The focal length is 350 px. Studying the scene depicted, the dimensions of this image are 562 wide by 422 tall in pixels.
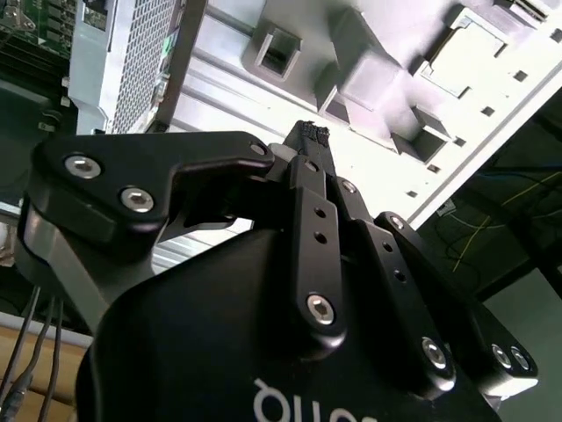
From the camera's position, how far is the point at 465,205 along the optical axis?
143.7 cm

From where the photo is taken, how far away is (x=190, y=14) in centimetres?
28.9

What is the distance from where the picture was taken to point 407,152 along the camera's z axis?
34.5cm

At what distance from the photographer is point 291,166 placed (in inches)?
4.96

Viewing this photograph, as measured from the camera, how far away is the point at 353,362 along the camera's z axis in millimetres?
73

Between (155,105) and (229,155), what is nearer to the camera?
(229,155)

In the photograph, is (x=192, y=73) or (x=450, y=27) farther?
(x=192, y=73)

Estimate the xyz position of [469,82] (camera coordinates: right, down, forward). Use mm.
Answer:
(175, -117, 316)

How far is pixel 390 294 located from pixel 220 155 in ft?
0.204

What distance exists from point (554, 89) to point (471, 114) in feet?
0.250

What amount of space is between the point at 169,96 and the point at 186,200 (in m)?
0.268

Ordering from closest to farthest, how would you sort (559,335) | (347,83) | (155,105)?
1. (347,83)
2. (155,105)
3. (559,335)

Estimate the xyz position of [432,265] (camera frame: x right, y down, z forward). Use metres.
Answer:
(0.050, 0.018, 0.114)

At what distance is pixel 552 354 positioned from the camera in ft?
4.741

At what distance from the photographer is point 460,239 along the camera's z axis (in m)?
1.565

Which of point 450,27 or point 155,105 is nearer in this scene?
point 450,27

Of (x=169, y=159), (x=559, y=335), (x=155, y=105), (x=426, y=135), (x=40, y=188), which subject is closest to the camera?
(x=40, y=188)

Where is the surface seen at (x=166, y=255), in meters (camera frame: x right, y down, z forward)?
(-0.163, 0.066, 0.503)

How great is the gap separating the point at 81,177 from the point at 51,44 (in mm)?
317

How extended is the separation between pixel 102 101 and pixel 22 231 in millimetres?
123

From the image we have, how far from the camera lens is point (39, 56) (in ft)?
1.029

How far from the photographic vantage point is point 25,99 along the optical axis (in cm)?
32.7

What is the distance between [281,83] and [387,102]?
10.7cm
